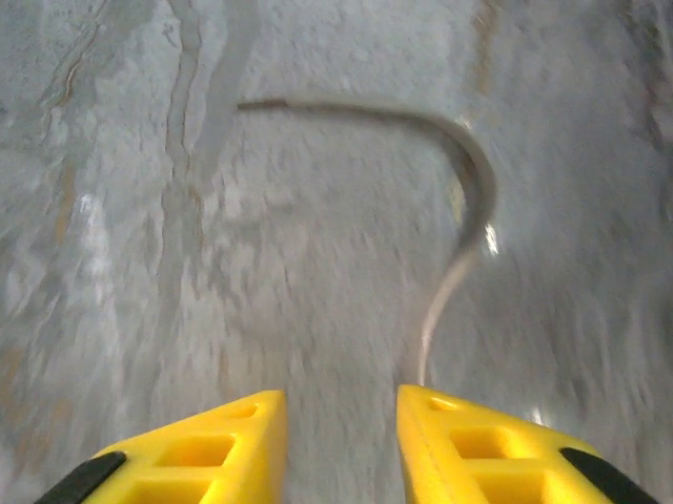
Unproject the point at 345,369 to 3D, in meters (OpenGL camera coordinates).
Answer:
(0.003, -0.040, -0.140)

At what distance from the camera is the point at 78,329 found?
5.11 inches

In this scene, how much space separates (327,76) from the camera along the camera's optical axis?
6.12 inches

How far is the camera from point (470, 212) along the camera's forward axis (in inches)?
6.12

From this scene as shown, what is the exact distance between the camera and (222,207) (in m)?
0.142

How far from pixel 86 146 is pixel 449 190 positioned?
130mm

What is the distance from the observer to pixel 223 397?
0.133 m

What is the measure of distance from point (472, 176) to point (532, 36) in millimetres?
71

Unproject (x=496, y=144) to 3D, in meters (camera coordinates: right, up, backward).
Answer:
(0.063, 0.043, -0.162)

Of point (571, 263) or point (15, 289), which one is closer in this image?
point (15, 289)

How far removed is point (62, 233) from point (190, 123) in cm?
5.6

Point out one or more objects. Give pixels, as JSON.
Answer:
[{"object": "lace", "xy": [470, 173]}]

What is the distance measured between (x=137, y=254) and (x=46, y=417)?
56 mm

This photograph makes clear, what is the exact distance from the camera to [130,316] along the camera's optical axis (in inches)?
5.22

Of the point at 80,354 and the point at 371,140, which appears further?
the point at 371,140

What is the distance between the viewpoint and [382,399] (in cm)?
14.0

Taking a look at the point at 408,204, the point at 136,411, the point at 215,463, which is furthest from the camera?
the point at 408,204

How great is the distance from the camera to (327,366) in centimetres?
13.9
